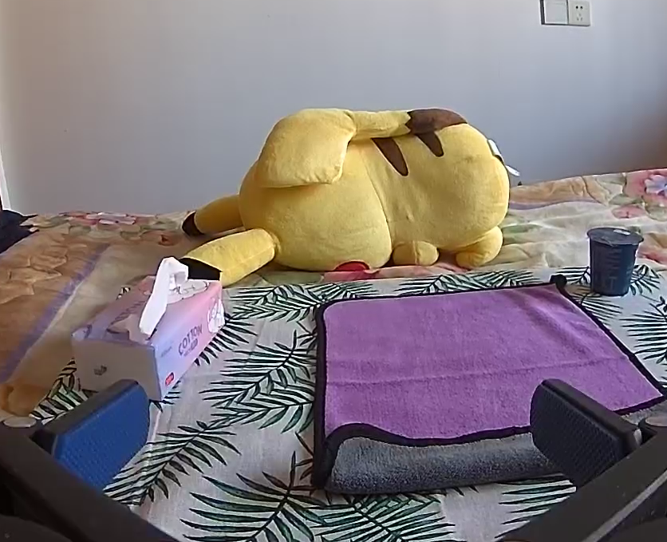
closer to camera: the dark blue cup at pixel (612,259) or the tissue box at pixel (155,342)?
tissue box
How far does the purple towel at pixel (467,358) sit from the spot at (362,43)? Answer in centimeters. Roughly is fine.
137
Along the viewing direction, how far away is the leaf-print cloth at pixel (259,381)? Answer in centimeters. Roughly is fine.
50
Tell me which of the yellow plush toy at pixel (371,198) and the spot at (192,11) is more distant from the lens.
spot at (192,11)
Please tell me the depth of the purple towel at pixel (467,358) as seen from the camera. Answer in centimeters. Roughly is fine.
50
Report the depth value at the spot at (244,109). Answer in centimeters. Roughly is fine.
173
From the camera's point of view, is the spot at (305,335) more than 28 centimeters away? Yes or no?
Yes
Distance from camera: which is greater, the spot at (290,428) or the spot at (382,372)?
spot at (382,372)
